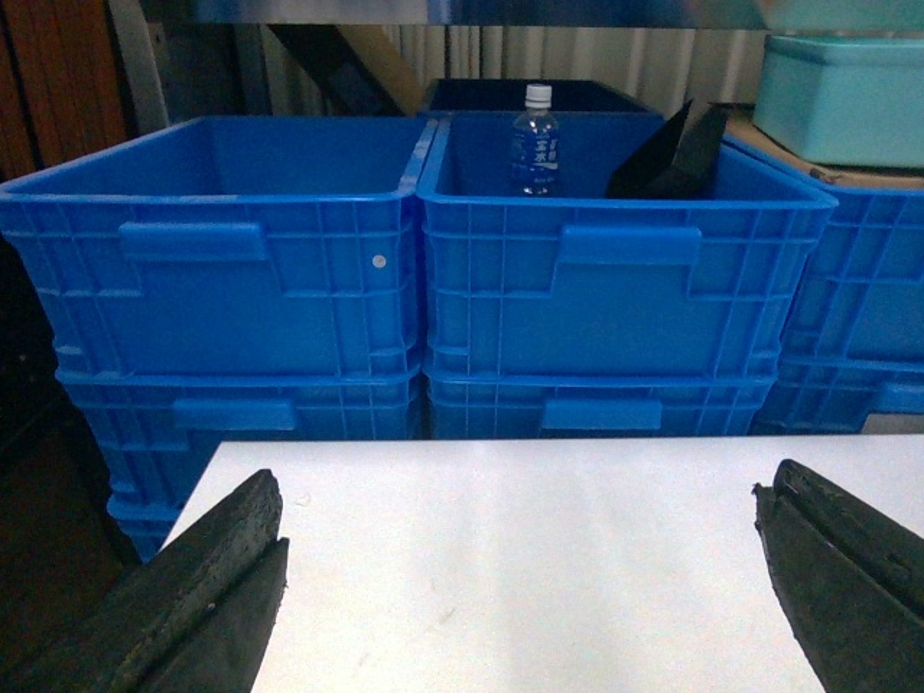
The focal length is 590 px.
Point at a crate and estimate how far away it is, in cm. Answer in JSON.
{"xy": [575, 282], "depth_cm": 45.2}
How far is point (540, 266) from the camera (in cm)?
44.5
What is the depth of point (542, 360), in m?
0.491
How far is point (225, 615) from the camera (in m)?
0.081
